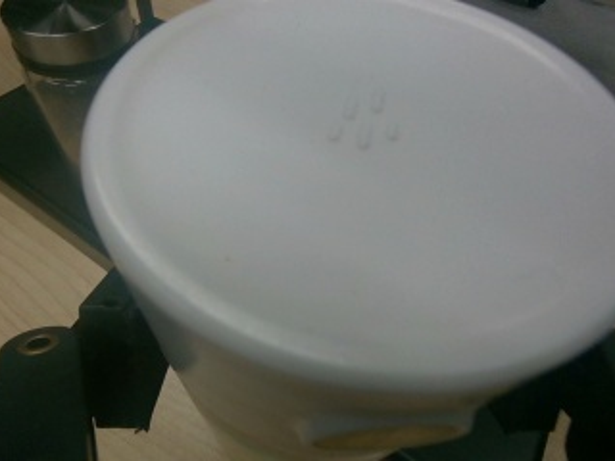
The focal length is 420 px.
(1) Pixel (43, 50) vs pixel (4, 177), which is nearer the lens?
[A] pixel (4, 177) [B] pixel (43, 50)
Solution: [B] pixel (43, 50)
(2) For my depth test, please say which of pixel (22, 285) and pixel (54, 158) is the farther object.
[A] pixel (22, 285) [B] pixel (54, 158)
Solution: [B] pixel (54, 158)
(3) i need the depth for pixel (89, 266)
[A] 0.062m [B] 0.130m [C] 0.188m [D] 0.089m
Solution: [C] 0.188m
(4) Which of pixel (64, 164) and pixel (39, 43) is at the greater distance from the camera?
[A] pixel (39, 43) [B] pixel (64, 164)
Solution: [B] pixel (64, 164)
(5) Determine the distance from pixel (39, 43) to pixel (43, 50).
Solution: 0.003m
(6) Straight-line distance, pixel (64, 164) to pixel (22, 285)?
[A] 0.077m [B] 0.145m [C] 0.271m [D] 0.041m
Solution: [A] 0.077m
(7) Based on this photo, what's the distance between pixel (4, 177) and pixel (54, 158)?
[A] 0.015m [B] 0.027m
Solution: [B] 0.027m
